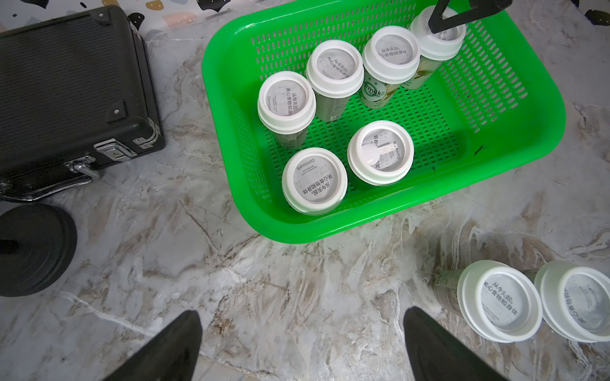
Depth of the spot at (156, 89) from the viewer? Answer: Around 347mm
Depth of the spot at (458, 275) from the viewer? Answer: Around 236mm
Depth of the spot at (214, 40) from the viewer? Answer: Around 251mm
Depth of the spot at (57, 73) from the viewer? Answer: Around 279mm
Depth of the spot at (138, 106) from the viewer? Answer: Around 272mm
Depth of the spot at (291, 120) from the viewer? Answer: Around 240mm
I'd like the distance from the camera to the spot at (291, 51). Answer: Around 293mm
